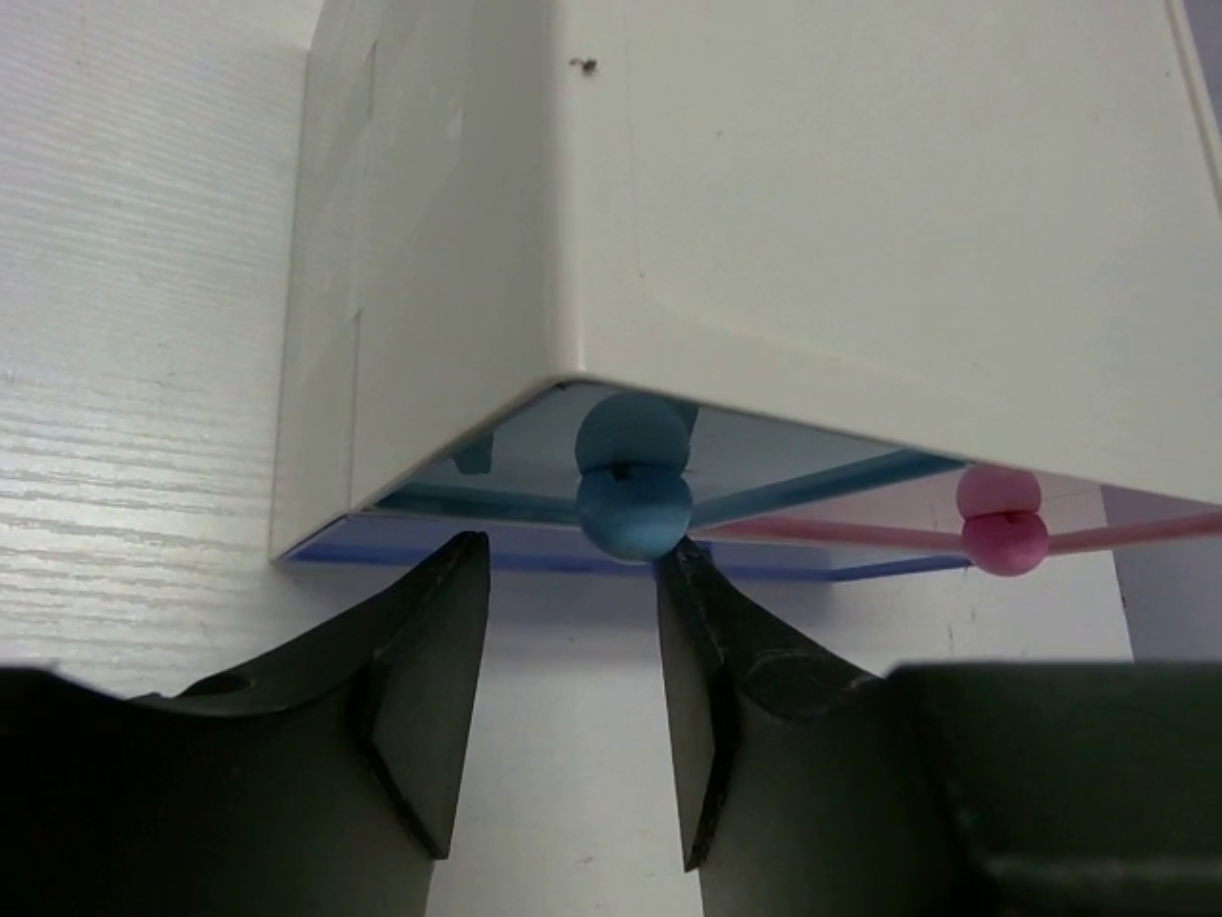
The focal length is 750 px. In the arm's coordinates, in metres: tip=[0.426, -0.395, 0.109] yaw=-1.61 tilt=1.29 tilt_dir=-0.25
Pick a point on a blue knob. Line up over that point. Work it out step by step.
Blue knob: pixel (634, 507)
Spot straight below the gripper: (569, 550)
Gap right in the picture ≈ -0.010 m (measured parallel to the ground, though from here the point appears right of the landing spot)
Gap up in the picture ≈ -0.001 m
Picture right, in the arm's axes = (cos(yaw), sin(yaw)) = (cos(-1.61), sin(-1.61)) = (-0.039, -0.999)
Picture up, in the arm's axes = (-sin(yaw), cos(yaw)) = (0.999, -0.039)
Move = gap right * picture right + gap up * picture up = -0.010 * (-0.039, -0.999) + (-0.001) * (0.999, -0.039) = (-0.001, 0.010) m
Target = tip + move = (0.426, -0.395) + (-0.001, 0.010) = (0.425, -0.385) m
Length of the move = sqrt((-0.001)^2 + 0.010^2) = 0.010 m
Lined up to begin with (within 0.02 m)? 0.010 < 0.02, so yes
